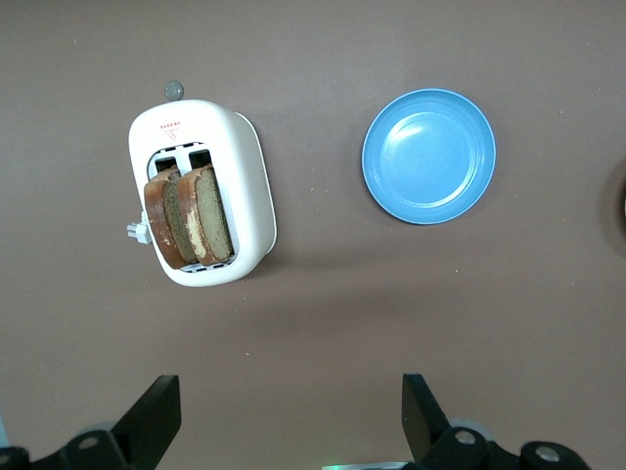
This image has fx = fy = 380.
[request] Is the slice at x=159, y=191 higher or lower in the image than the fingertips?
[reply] higher
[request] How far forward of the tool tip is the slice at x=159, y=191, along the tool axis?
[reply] 9.2in
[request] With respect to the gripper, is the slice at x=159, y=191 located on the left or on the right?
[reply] left
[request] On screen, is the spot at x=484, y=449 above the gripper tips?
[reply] no
